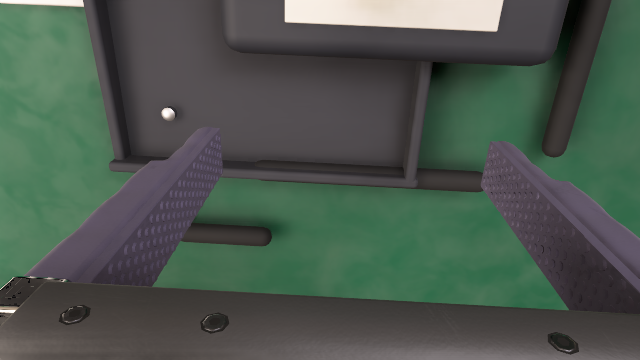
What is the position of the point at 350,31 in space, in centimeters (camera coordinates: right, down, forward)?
(1.8, -8.5, 24.2)

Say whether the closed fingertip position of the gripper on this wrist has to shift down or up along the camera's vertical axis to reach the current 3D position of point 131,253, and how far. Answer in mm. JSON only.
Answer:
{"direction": "down", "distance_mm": 32}

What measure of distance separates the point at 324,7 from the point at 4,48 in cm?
24.1

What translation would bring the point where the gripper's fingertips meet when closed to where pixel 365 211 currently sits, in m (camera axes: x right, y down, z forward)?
(0.022, 0.037, 0.140)

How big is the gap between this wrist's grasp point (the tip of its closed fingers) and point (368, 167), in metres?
0.110

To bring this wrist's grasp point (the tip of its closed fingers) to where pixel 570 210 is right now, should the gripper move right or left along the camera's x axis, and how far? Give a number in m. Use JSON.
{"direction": "right", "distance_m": 0.066}

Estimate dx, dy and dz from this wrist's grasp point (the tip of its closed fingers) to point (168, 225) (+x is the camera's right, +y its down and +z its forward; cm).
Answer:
(-6.7, 2.7, -6.4)

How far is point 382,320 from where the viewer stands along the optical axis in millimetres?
74

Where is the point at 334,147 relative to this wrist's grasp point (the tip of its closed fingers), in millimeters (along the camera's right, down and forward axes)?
(-5, -13, 110)

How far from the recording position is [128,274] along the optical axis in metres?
0.116

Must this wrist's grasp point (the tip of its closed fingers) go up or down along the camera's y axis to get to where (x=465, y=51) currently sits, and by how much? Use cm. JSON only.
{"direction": "up", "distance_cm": 6.3}

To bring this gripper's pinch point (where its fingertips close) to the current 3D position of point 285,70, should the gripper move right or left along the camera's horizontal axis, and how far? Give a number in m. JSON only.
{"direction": "left", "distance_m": 0.040}

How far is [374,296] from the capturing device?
384 millimetres

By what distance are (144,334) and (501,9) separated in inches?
9.41

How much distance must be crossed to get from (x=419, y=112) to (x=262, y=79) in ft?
0.367

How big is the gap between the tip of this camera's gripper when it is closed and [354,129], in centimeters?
10.7

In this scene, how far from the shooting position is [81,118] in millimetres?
325

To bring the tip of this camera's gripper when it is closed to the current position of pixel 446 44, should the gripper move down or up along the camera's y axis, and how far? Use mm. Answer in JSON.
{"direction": "up", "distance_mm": 67}

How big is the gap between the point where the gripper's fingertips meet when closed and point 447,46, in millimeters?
94

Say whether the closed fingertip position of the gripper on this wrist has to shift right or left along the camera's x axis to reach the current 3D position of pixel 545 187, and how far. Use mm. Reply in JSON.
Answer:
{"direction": "right", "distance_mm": 66}
